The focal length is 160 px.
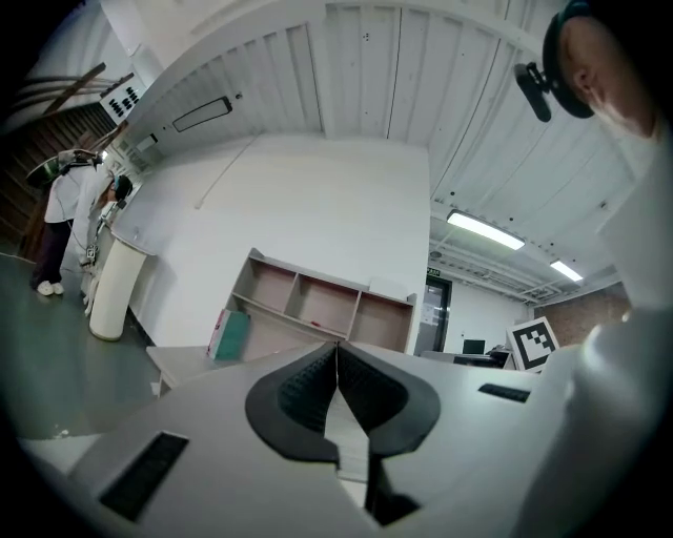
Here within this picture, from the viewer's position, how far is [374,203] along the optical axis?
103.4 centimetres

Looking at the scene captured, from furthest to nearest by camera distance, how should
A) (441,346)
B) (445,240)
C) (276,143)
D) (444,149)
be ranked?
(441,346)
(445,240)
(276,143)
(444,149)

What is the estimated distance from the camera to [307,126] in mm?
1459

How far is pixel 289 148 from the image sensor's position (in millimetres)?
1368

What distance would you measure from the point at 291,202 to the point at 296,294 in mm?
690

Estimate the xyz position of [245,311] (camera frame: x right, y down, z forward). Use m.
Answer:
(-0.515, 0.257, 0.826)

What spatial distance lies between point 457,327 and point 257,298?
4.080 m

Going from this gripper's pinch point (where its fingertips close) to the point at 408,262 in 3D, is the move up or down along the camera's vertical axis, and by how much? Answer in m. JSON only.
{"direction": "up", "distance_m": 0.081}

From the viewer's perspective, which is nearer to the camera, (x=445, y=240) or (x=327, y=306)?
(x=327, y=306)

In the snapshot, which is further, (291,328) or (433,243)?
(433,243)

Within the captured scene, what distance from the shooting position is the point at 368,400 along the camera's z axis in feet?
0.235

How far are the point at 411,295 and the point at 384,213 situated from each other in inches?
22.43

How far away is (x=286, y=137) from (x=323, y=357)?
2.146 metres

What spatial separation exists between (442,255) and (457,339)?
2.050m

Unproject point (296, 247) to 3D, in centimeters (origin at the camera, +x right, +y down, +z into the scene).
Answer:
(-23.9, -11.9, 94.8)

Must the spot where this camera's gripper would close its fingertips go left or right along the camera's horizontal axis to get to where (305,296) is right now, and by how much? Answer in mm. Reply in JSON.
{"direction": "left", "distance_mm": 168}

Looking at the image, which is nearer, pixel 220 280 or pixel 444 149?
pixel 220 280

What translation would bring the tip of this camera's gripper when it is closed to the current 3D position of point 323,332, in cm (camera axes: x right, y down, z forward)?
(-6.7, 27.6, 64.8)

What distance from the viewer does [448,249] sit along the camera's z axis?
2439mm

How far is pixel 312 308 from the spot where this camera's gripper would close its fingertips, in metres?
0.735

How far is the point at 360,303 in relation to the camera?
80.7 centimetres

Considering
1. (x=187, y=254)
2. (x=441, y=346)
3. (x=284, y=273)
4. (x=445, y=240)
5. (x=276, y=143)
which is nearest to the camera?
(x=284, y=273)

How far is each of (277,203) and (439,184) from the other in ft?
6.177

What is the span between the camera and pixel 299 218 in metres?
1.027

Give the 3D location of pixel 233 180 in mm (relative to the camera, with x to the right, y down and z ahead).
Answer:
(-974, -837, 1267)

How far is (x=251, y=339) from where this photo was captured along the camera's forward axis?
2.535ft

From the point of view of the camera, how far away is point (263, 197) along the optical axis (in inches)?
44.56
